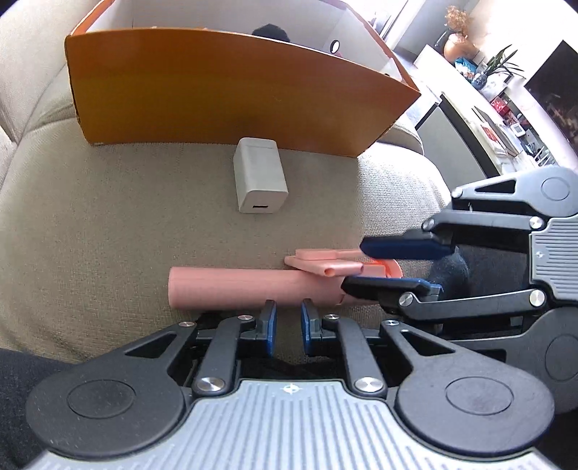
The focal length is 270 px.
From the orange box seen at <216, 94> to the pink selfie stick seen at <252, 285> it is 5.7 inches.
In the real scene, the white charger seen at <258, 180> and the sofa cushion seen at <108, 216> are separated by 4.8 inches, point to point.
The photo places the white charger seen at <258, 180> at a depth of 7.9 inches.
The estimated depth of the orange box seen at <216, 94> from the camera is 7.0 inches.
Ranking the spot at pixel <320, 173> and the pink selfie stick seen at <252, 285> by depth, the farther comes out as the spot at pixel <320, 173>.
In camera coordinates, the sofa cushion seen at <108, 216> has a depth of 6.7 inches.
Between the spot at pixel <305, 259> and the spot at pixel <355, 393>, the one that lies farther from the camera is the spot at pixel <305, 259>.
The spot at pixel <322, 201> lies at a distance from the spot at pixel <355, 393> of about 8.0 inches.
